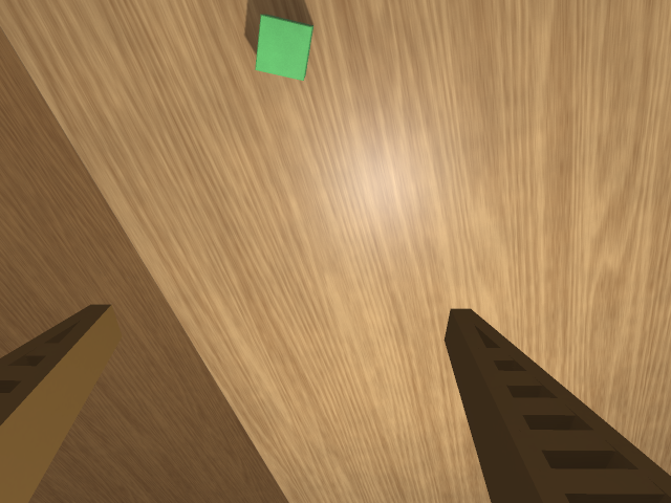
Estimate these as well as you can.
Q1. How far away from the viewer does the block near (283, 46) sit?
A1. 0.311 meters

Q2. Depth to point (546, 357), please.
A2. 0.535 meters

Q3. Need to know if point (272, 438) is further from the camera than point (291, 85). Reply YES or NO.
A3. YES

Q4. Point (321, 34) closer than point (169, 341)? Reply YES or NO.
A4. YES

Q5. Which one's nearer, point (435, 316) or point (29, 20)?
A5. Point (29, 20)

